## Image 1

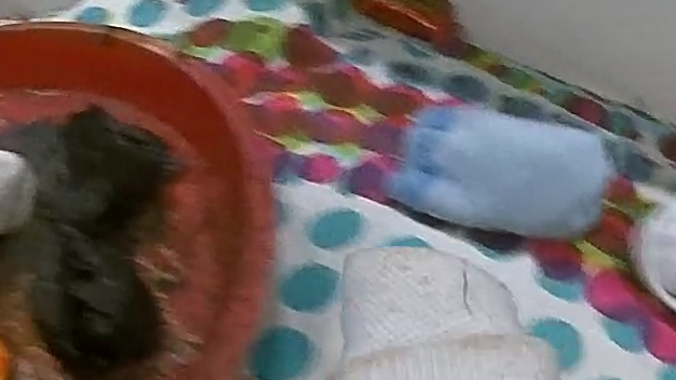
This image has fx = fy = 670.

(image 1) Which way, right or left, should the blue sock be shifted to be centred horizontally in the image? left
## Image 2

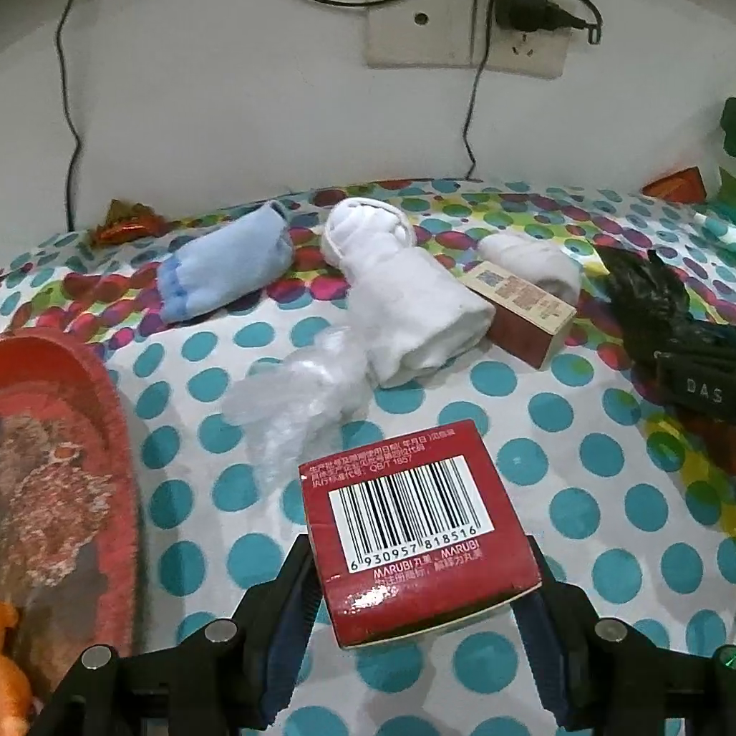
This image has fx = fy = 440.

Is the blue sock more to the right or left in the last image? left
